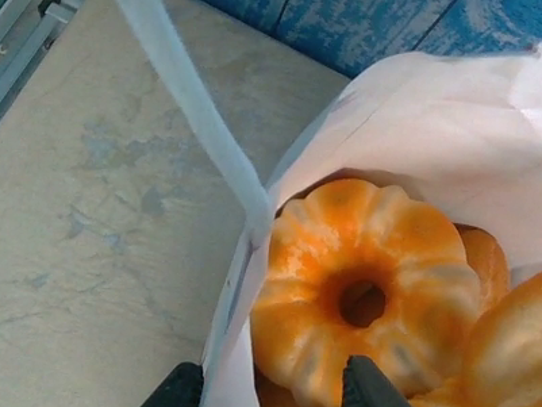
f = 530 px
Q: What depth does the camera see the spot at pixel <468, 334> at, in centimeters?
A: roughly 16.2 cm
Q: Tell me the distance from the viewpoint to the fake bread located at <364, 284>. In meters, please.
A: roughly 0.192 m
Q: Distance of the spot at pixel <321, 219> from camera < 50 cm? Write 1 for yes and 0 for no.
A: 1
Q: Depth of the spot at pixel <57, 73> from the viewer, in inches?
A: roughly 13.7 in
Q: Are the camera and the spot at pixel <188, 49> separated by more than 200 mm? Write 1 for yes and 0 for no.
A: 1
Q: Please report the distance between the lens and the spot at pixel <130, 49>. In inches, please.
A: roughly 14.3 in
